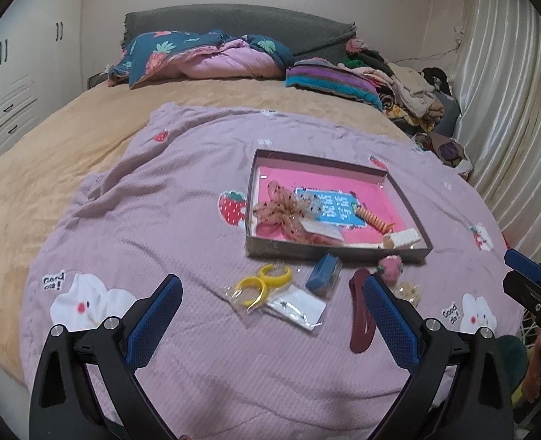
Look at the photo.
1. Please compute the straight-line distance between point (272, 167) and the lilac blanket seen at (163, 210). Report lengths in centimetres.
22.9 centimeters
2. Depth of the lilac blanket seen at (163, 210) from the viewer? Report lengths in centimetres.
32.2 centimeters
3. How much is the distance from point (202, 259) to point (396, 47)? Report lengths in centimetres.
259.2 centimeters
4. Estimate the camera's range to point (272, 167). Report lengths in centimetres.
44.3 centimeters
